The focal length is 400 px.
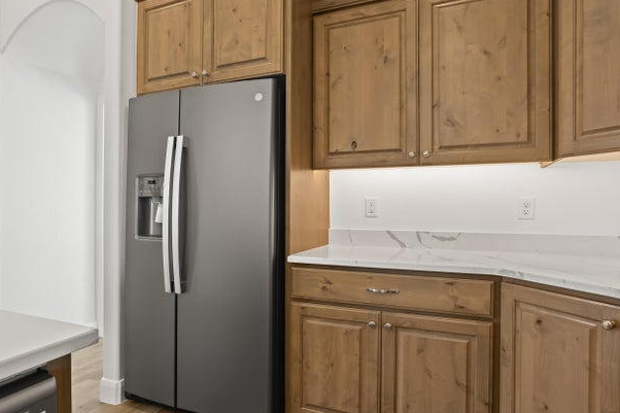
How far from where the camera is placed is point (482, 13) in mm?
1946

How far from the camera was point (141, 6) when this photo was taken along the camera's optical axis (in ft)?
7.69

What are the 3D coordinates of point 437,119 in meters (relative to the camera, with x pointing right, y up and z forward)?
(0.63, 0.43, 2.02)

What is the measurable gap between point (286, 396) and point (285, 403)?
0.16 feet

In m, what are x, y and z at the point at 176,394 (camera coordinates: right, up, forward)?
(-0.71, -1.00, 2.12)

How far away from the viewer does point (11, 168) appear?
3017 mm

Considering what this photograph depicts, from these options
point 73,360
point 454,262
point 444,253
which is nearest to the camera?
point 454,262

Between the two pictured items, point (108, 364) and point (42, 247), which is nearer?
point (108, 364)

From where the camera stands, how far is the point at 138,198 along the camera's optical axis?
2222 millimetres

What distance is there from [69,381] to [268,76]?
5.29 feet

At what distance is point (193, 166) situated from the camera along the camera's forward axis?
81.4 inches

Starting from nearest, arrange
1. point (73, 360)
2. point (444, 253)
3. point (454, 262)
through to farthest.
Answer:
point (454, 262) < point (444, 253) < point (73, 360)

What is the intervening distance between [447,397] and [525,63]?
1.54 metres

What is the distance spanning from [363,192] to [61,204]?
8.91 ft

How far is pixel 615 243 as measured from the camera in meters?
1.93

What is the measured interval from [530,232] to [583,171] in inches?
15.0

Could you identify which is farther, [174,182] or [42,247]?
[42,247]

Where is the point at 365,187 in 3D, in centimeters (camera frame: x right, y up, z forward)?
(33, 11, 244)

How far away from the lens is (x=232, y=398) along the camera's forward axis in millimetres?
1994

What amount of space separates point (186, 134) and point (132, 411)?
157cm

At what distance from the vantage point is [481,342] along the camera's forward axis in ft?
5.44

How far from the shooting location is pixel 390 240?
7.73 feet

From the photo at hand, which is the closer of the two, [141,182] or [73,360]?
[141,182]
